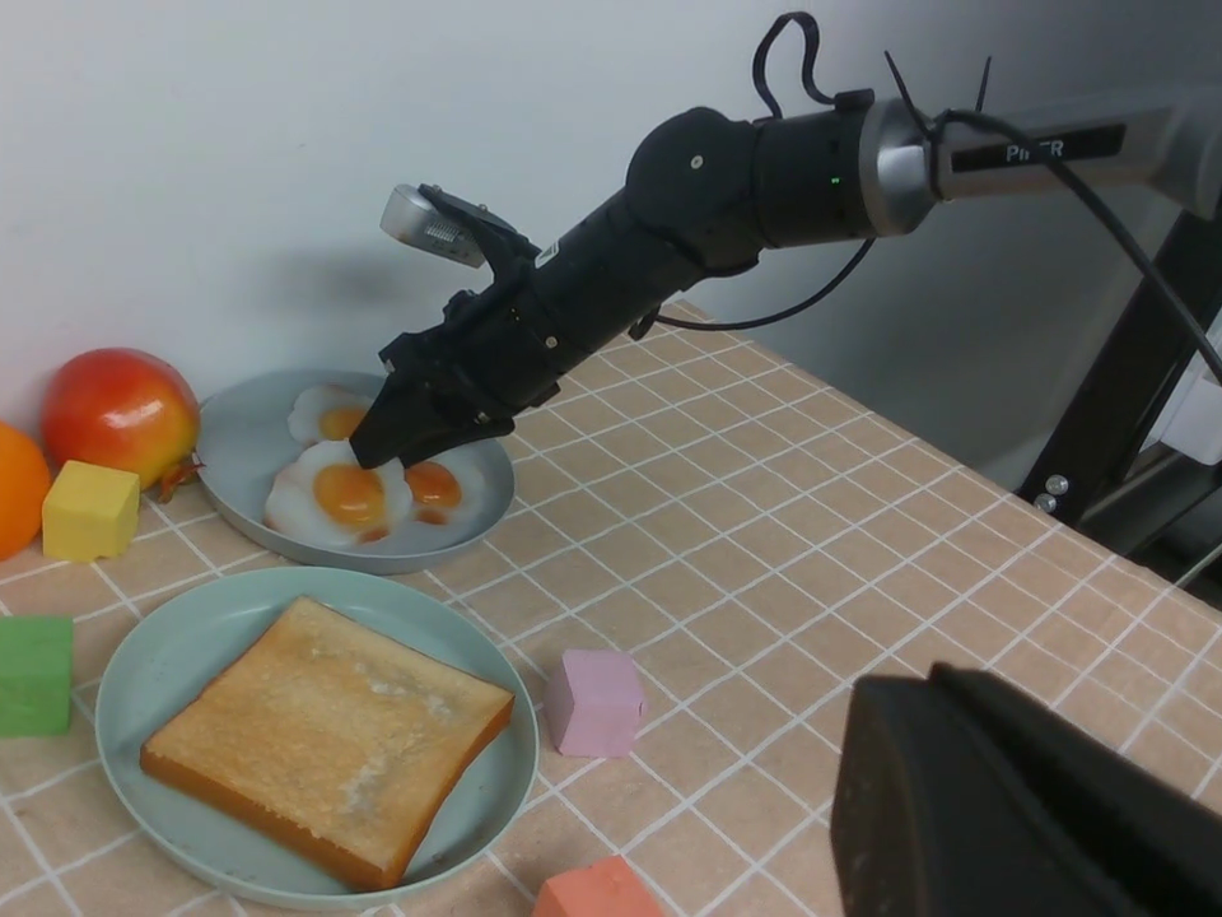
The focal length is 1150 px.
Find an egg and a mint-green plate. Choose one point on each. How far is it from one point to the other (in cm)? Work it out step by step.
Egg: pixel (337, 504), depth: about 63.0 cm
Mint-green plate: pixel (191, 638), depth: about 54.5 cm
Gap in the image plane: about 8.5 cm
Depth gap = 63.0 - 54.5 = 8.5 cm
Straight-line distance = sqrt(gap in the image plane^2 + depth gap^2) = sqrt(8.5^2 + 8.5^2) = 12.0 cm
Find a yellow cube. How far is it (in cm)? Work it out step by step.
Location: (89, 511)
Edge pixels: (82, 562), (98, 466)
Size in the image = sqrt((98 - 82)^2 + (562 - 466)^2) = 97 px
Actual size: about 4.8 cm
Depth = focal length * actual size / size in the image = 1150 * 4.8 / 97 = 56.9 cm
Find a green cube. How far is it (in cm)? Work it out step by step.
Location: (27, 653)
Edge pixels: (24, 617), (24, 735)
Size in the image = 735 - 617 = 118 px
Actual size: about 4.9 cm
Depth = focal length * actual size / size in the image = 1150 * 4.9 / 118 = 47.8 cm
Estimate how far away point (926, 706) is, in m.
0.104
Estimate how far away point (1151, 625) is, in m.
0.774
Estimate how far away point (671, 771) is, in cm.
56.5
